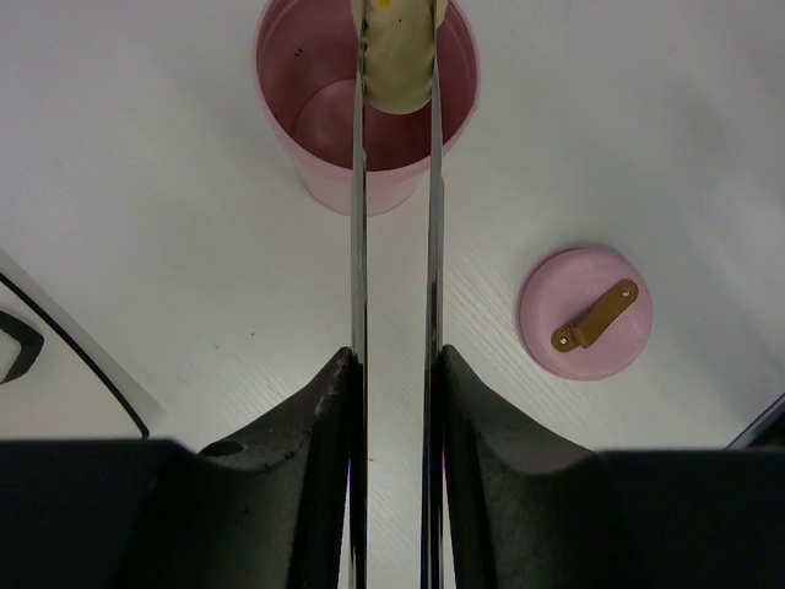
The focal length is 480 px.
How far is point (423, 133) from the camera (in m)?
0.358
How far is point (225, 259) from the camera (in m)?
0.366
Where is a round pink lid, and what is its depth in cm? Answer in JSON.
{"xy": [562, 291], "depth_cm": 37.1}
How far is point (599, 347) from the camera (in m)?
0.376
